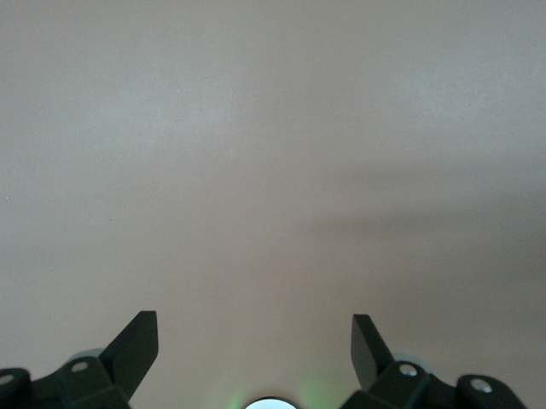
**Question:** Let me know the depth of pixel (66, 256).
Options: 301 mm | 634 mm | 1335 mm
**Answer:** 634 mm

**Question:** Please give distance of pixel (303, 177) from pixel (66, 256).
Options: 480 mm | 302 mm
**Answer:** 480 mm

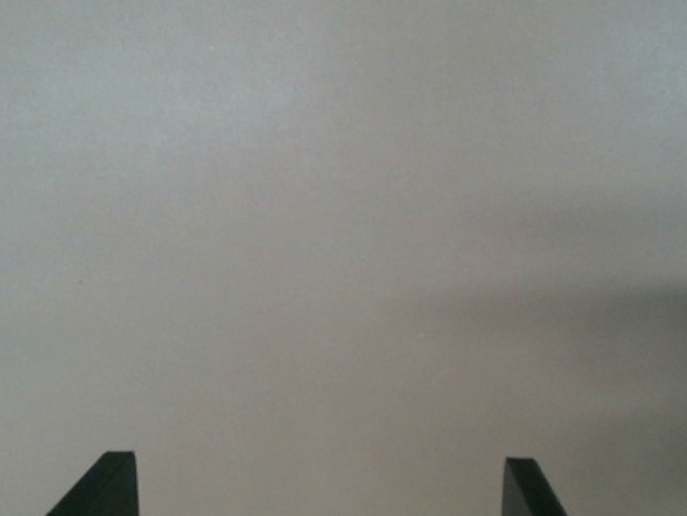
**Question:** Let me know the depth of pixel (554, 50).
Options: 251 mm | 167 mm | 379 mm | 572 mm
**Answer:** 572 mm

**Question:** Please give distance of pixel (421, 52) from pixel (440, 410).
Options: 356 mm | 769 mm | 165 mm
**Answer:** 356 mm

